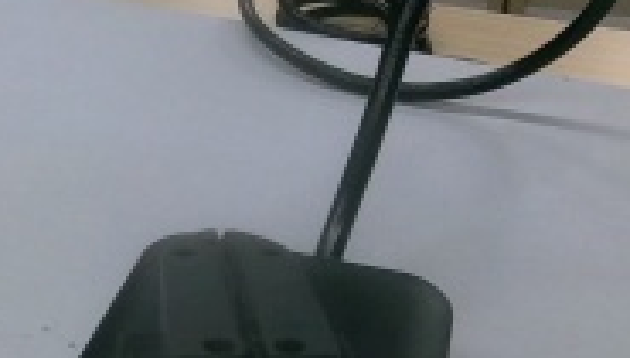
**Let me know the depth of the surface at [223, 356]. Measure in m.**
0.079 m

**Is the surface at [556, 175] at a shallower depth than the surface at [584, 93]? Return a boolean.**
true

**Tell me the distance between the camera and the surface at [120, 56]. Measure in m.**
0.337 m

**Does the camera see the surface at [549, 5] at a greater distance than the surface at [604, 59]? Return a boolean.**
true

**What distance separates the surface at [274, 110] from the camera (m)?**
0.302 m

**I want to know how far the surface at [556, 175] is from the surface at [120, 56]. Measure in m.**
0.188 m

